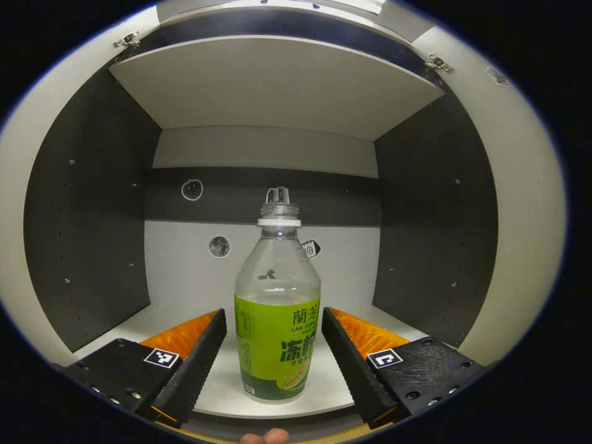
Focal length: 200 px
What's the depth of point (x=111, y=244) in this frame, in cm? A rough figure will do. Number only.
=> 19
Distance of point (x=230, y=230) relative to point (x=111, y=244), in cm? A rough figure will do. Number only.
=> 20
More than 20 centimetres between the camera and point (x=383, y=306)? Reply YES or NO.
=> YES
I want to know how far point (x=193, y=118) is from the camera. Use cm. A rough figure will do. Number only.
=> 29
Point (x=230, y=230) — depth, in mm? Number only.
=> 324
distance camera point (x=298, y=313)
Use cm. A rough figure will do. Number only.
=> 11
